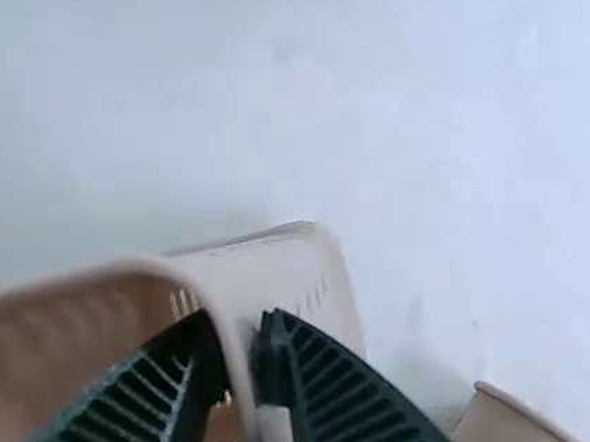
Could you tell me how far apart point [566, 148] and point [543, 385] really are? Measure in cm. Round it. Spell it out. Twelve centimetres.
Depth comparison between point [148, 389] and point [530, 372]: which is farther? Point [530, 372].
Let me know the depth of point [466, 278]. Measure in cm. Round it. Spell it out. Thirty-one centimetres.
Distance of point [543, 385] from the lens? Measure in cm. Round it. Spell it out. Thirty centimetres.
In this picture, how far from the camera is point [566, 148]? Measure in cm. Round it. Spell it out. Thirty-three centimetres.
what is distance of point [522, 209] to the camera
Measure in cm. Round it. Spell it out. Thirty-two centimetres.
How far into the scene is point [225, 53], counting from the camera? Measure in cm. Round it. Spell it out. Thirty-five centimetres.
